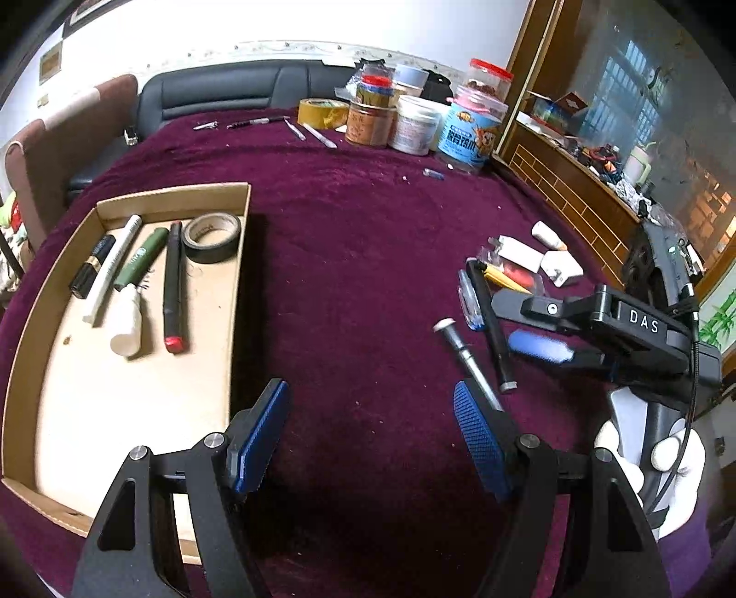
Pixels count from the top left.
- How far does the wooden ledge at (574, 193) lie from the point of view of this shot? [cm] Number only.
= 82.0
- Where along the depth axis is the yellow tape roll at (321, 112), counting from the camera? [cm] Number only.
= 46.0
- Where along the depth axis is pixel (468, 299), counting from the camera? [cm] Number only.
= 25.0
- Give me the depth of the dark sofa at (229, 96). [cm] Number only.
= 96.9
